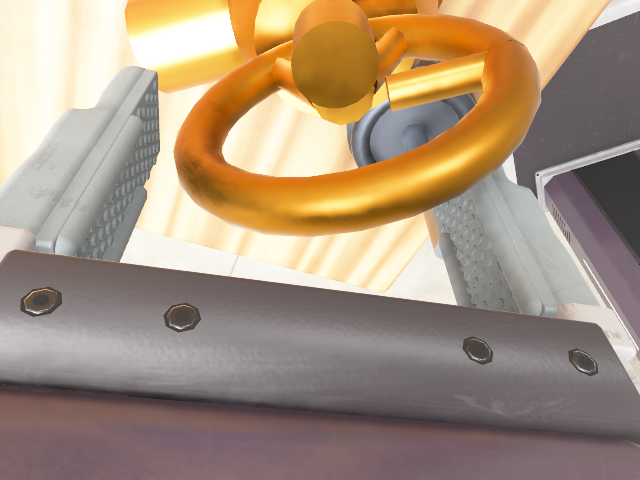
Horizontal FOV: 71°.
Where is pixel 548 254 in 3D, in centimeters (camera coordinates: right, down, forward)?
(5.3, 0.3, 10.5)

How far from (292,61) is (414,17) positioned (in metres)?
0.060

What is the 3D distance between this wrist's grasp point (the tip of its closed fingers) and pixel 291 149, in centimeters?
26.3

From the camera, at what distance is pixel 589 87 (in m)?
0.891

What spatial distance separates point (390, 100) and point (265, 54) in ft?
0.216

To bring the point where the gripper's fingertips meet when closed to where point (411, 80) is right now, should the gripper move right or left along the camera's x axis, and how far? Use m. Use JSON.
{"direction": "right", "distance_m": 0.033}

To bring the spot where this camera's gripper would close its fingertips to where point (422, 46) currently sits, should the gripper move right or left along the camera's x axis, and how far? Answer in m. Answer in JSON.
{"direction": "right", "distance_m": 0.042}

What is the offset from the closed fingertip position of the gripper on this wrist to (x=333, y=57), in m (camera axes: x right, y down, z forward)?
(0.008, -0.024, -0.009)

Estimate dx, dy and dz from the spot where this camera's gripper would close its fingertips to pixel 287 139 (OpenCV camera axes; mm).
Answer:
(-25, -56, 250)

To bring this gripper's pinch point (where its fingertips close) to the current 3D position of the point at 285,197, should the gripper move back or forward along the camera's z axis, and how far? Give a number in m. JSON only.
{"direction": "back", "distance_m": 0.038}

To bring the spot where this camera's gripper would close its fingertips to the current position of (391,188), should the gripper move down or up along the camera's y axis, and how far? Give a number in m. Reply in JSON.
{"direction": "down", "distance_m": 0.021}

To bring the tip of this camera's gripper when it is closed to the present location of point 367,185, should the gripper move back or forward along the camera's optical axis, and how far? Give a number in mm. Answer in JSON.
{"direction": "back", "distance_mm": 43}

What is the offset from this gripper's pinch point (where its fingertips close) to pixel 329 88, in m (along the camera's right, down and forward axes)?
(0.007, -0.016, -0.002)

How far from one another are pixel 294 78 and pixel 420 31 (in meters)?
0.056

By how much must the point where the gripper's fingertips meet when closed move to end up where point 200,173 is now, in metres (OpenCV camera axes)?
(-0.030, 0.015, -0.022)

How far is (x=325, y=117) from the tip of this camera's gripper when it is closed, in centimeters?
1.7

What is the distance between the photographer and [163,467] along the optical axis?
0.047m

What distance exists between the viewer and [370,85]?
148 millimetres

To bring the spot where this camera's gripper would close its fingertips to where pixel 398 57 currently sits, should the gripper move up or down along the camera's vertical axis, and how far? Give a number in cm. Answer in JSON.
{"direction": "up", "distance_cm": 3.5}

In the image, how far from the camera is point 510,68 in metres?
0.127
